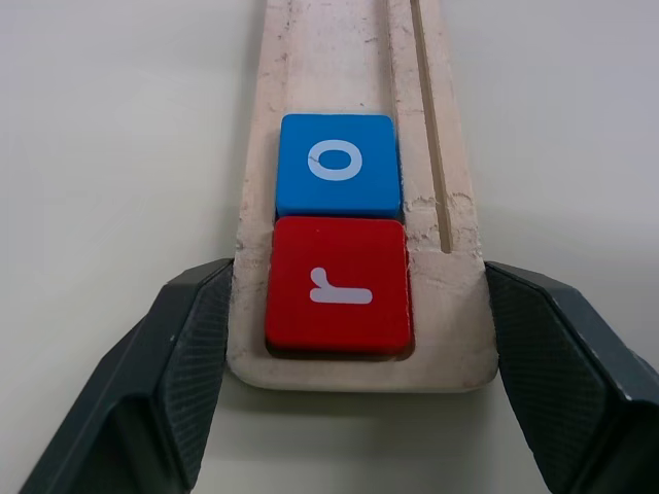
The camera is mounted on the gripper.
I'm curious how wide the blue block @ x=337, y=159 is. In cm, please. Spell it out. Three centimetres.
